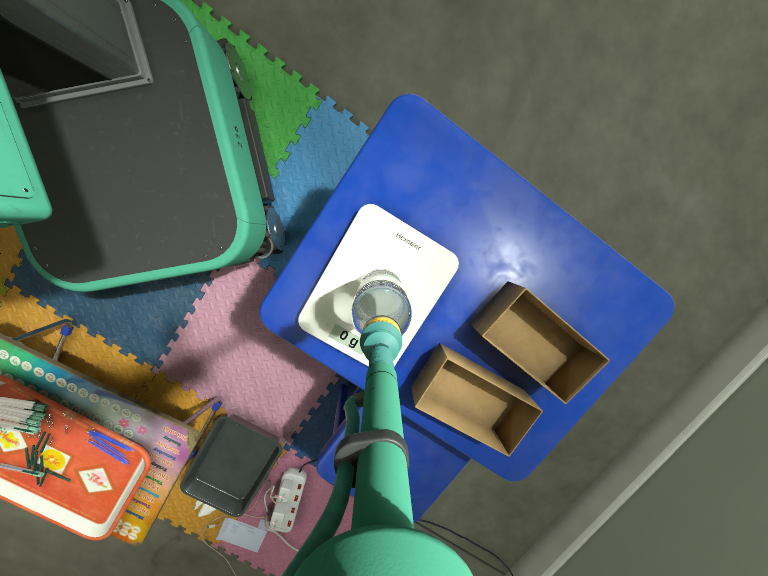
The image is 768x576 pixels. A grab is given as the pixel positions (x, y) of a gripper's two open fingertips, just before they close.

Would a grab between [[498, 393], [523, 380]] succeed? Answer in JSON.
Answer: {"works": true}

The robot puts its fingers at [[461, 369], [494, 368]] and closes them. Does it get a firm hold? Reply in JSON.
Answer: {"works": false, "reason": "slips"}

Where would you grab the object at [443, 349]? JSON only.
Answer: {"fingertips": [[489, 393], [505, 366]]}

